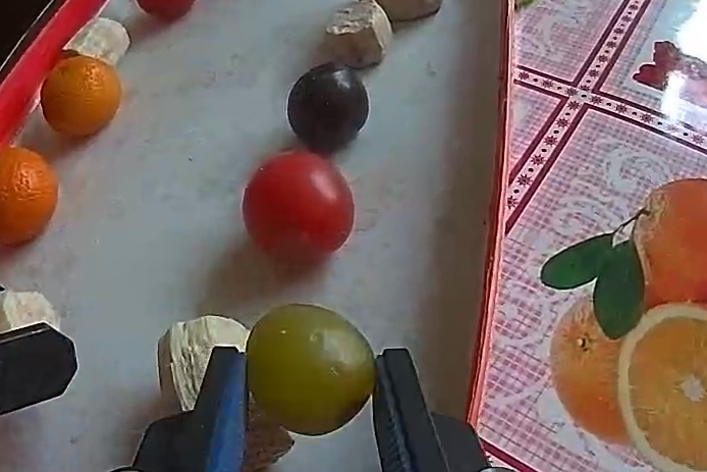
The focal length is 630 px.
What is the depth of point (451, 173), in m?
0.188
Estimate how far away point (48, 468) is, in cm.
16.0
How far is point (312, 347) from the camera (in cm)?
11.6
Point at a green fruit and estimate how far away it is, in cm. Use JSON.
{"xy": [308, 365], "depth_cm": 11.5}
